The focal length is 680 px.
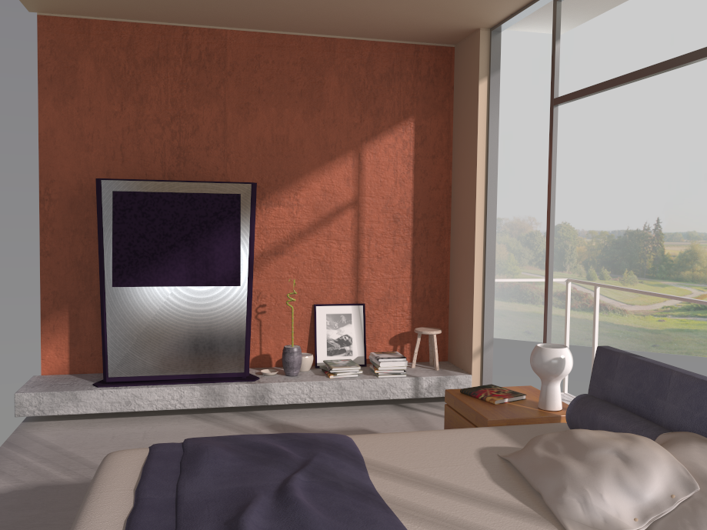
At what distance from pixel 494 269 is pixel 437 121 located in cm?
147

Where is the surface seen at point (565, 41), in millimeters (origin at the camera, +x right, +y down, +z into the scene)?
(6718, -7082, 21428)

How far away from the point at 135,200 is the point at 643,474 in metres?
4.17

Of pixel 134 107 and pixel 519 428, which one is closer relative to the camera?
pixel 519 428

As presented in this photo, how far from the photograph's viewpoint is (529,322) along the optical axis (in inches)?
883

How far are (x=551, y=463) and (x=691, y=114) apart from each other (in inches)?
802

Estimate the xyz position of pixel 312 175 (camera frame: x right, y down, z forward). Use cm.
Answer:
(-35, -78, 594)

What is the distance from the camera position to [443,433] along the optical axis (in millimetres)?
3209

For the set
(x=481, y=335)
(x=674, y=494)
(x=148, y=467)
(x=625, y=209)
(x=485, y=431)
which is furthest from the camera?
(x=625, y=209)

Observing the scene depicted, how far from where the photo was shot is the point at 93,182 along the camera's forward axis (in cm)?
556

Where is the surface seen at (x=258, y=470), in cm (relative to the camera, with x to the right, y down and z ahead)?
(-36, 79, 262)

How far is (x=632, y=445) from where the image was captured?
94.4 inches

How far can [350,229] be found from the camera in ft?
19.8

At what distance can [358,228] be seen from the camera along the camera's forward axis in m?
6.06

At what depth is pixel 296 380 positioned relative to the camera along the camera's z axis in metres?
5.50

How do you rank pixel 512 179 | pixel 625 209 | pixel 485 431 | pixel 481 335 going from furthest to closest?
pixel 512 179, pixel 625 209, pixel 481 335, pixel 485 431

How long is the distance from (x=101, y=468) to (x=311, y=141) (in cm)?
375

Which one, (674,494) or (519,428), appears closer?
(674,494)

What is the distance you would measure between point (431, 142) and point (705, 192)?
55.1 ft

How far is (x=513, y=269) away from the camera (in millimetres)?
22571

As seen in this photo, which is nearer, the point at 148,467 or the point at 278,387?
the point at 148,467

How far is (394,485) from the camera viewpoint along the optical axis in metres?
2.58

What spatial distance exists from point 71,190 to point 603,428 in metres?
4.44
